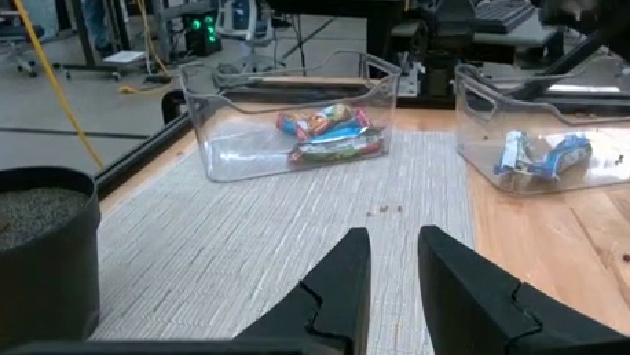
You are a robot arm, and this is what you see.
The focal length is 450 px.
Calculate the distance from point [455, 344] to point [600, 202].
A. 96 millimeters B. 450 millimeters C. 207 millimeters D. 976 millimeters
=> B. 450 millimeters
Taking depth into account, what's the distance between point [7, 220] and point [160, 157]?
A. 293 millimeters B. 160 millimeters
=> A. 293 millimeters
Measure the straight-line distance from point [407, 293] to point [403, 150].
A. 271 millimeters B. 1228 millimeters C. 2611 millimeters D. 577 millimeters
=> A. 271 millimeters
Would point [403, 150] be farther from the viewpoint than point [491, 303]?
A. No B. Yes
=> B. Yes
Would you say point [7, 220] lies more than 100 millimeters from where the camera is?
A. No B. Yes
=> B. Yes
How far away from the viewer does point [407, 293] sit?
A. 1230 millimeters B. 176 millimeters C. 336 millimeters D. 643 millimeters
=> C. 336 millimeters
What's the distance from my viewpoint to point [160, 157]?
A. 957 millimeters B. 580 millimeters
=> B. 580 millimeters
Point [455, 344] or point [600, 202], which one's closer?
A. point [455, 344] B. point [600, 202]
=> A. point [455, 344]
